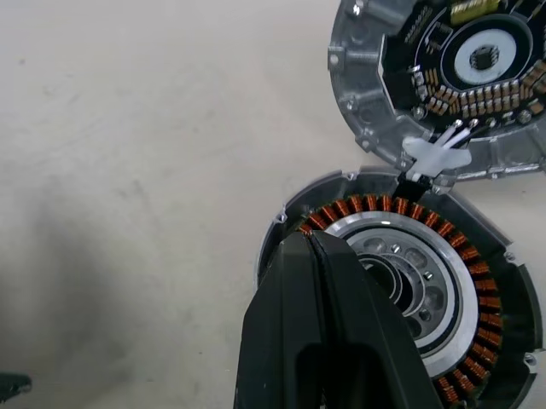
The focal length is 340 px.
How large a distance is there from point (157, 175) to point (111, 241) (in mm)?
39

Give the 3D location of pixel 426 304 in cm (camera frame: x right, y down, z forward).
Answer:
(5.5, 3.5, 11.8)

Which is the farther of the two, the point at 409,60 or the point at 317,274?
the point at 409,60

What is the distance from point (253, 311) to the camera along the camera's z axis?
0.069m

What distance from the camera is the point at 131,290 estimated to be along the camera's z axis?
0.456 feet

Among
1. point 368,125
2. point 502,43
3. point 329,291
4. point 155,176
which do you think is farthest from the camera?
point 155,176

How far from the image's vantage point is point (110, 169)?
0.168m

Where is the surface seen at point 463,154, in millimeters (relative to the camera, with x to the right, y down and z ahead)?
(73, -19, 126)

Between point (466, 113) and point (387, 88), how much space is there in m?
0.029

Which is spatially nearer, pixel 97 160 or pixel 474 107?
pixel 474 107

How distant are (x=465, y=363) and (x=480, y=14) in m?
0.110

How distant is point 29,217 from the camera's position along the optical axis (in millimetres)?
154

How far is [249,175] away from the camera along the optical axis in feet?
0.554

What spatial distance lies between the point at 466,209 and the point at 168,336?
0.127 metres

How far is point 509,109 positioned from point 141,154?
0.525 ft

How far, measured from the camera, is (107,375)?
0.402 ft

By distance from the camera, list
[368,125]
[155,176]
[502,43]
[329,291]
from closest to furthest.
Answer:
[329,291]
[502,43]
[368,125]
[155,176]

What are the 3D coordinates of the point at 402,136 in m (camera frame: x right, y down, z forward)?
(0.051, -0.027, 0.129)

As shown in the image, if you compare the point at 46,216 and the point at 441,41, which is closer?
the point at 441,41

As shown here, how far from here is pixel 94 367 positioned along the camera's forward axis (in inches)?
4.87

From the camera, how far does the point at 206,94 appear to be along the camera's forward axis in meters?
0.196

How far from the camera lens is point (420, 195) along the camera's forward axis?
0.140 m

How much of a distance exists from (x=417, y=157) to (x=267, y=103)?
95 millimetres
